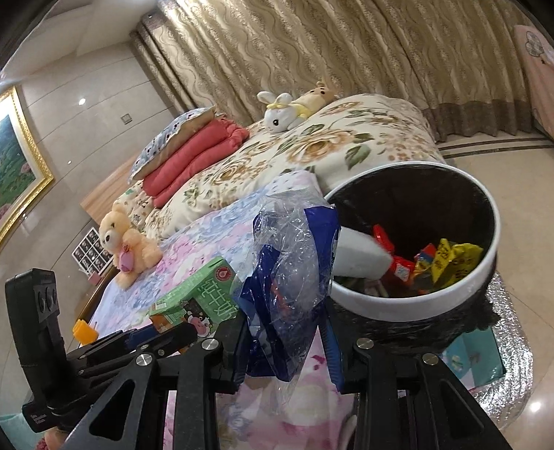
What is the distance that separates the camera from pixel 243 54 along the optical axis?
1.286 metres

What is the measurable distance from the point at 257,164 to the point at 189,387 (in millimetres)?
681

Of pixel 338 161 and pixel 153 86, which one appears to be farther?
pixel 153 86

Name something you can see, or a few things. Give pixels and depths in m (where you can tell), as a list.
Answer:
- white block (357, 256): 0.198 m
- teddy bear (128, 241): 0.513 m
- trash bin (493, 226)
- crumpled blue-and-clear plastic wrapper (290, 285)

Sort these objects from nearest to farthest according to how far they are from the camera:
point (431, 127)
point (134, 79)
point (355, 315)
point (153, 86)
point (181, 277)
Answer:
1. point (355, 315)
2. point (181, 277)
3. point (431, 127)
4. point (134, 79)
5. point (153, 86)

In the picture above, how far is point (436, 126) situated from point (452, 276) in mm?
1470

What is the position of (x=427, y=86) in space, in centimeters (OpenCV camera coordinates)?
(92.4, -90.0, 97.6)

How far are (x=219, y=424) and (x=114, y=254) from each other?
593 millimetres

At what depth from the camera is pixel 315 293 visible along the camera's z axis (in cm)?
9.5

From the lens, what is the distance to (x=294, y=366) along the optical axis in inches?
3.59

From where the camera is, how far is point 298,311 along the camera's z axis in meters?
0.092

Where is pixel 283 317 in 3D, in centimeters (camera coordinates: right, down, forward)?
(0.3, 3.9, 9.0)

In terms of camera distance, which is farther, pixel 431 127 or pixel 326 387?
pixel 431 127

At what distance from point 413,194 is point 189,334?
0.961ft

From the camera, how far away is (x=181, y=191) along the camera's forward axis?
91.8 centimetres

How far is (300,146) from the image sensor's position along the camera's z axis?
1.806ft

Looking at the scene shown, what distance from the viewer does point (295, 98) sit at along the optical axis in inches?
56.14

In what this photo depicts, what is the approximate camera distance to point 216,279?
175 mm
